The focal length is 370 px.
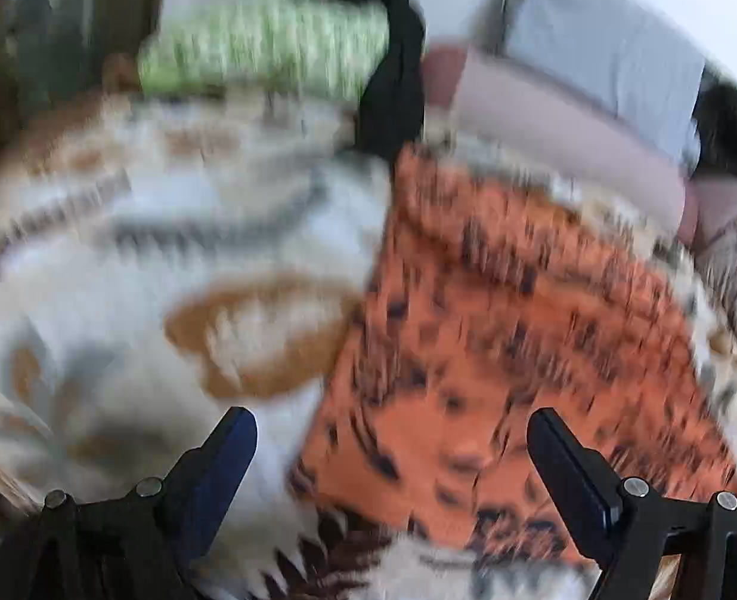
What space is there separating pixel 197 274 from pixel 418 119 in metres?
0.443

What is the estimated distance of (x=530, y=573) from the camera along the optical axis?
161 millimetres

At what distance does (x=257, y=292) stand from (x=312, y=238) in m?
0.077

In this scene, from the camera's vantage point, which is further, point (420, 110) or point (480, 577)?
point (420, 110)

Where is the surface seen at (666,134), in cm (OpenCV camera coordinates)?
(74.0, -42.9, 62.0)

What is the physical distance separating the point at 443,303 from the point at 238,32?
0.518 m

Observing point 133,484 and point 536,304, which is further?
point 536,304

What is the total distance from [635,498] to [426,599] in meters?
0.152

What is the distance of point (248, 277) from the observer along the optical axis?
0.895ft

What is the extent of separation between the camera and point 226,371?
21.3cm

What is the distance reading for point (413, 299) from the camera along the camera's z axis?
293 mm

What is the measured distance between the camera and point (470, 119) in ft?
2.073

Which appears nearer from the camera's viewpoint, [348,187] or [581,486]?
[581,486]

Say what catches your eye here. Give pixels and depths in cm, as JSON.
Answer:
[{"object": "orange garment", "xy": [485, 342], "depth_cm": 27.9}, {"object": "black cloth", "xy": [398, 91], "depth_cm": 51.0}, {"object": "patterned tablecloth", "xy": [110, 271], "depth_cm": 24.4}]

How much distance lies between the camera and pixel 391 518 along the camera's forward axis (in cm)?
17.5

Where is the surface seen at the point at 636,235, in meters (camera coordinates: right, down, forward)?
(0.549, -0.138, 0.600)

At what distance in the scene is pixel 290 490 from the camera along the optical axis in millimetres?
175

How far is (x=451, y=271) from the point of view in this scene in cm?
33.2
